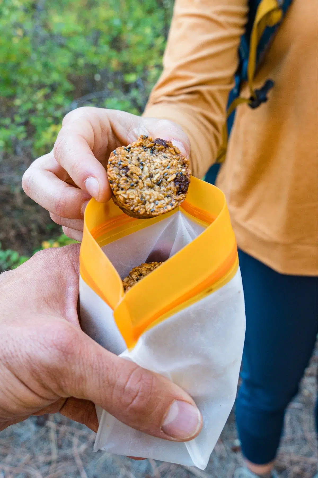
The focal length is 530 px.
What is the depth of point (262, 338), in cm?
57.5
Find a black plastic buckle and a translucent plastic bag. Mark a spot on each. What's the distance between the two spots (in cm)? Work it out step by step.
Black plastic buckle: at (261, 94), depth ≈ 47.1 cm
Translucent plastic bag: at (168, 311), depth ≈ 31.2 cm
Difference across the image ≈ 19.0 cm
Depth difference = 47.1 - 31.2 = 15.9 cm
Straight-line distance = √(difference across the image² + depth difference²) = √(19.0² + 15.9²) = 24.8 cm
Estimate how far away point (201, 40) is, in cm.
47.3
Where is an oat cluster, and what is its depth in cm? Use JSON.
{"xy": [148, 176], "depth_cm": 36.7}
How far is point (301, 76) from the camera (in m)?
0.452
